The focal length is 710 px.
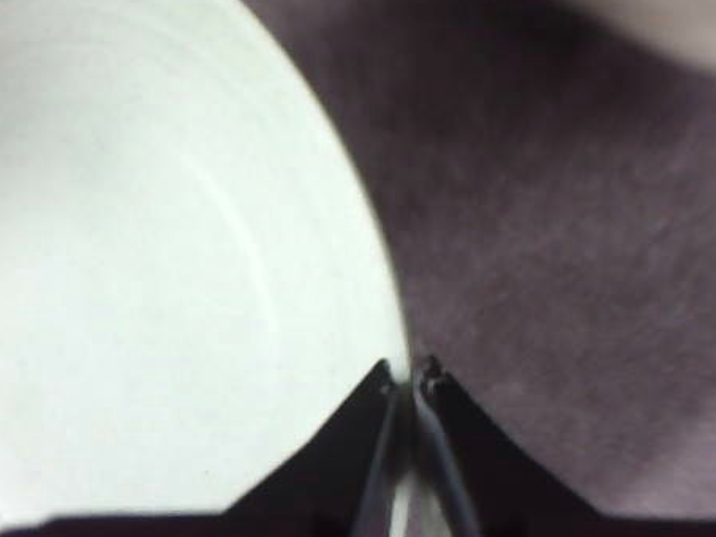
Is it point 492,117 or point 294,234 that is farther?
point 492,117

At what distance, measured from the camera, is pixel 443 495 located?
0.09 meters

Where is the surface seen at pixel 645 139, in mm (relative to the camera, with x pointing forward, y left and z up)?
(210, -87, 39)

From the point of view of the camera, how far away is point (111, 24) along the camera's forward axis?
6.38 inches

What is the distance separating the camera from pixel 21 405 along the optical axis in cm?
20.8

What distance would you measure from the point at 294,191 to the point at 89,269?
0.07m

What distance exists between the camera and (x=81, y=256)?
19.0 centimetres

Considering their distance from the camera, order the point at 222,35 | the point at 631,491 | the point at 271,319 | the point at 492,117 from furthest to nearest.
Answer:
the point at 492,117 → the point at 631,491 → the point at 271,319 → the point at 222,35

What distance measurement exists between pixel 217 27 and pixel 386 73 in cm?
11.4

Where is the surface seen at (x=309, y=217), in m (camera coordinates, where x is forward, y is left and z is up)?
(0.158, 0.011, 0.011)

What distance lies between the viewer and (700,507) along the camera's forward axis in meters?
0.20

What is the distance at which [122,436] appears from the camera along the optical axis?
0.19 metres

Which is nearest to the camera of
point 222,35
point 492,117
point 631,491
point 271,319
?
point 222,35

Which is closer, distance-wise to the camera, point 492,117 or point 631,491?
point 631,491

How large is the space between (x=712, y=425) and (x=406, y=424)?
0.12 meters

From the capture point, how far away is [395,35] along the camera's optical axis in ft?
0.83

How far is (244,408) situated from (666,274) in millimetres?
126

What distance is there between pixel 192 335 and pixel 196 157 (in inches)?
1.73

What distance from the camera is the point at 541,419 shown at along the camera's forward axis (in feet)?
0.72

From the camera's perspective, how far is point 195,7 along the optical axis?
14.8 centimetres

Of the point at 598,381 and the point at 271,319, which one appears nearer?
the point at 271,319

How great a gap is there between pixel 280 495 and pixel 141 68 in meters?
0.12

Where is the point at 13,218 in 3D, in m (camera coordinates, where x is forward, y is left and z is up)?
(0.196, 0.091, 0.013)
